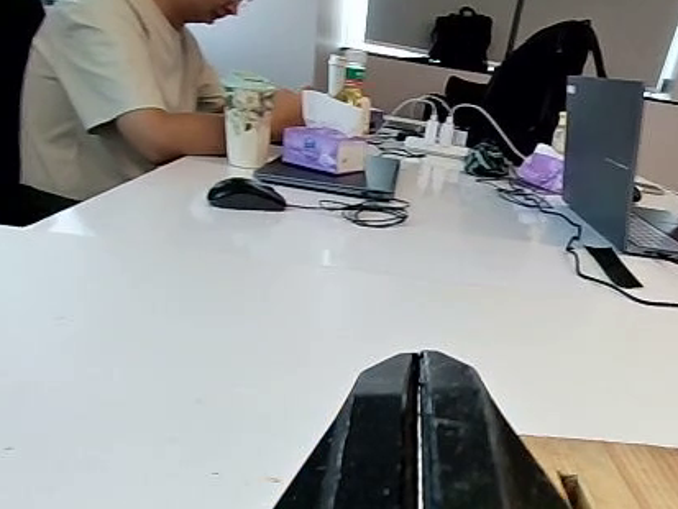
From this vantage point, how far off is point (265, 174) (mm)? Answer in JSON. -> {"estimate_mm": 885}
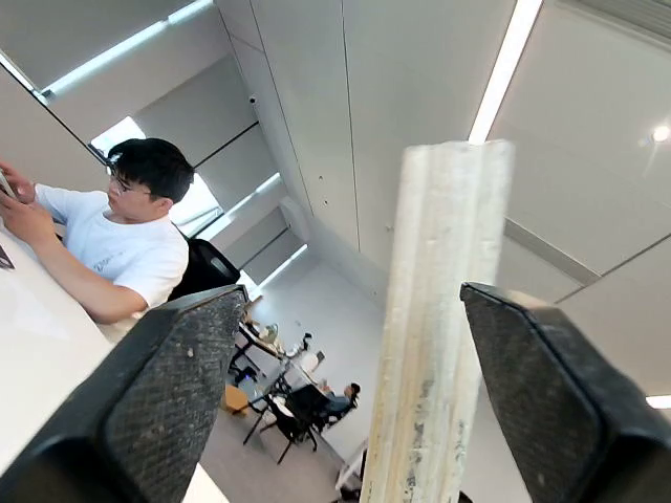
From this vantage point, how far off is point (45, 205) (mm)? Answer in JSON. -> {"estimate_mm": 946}
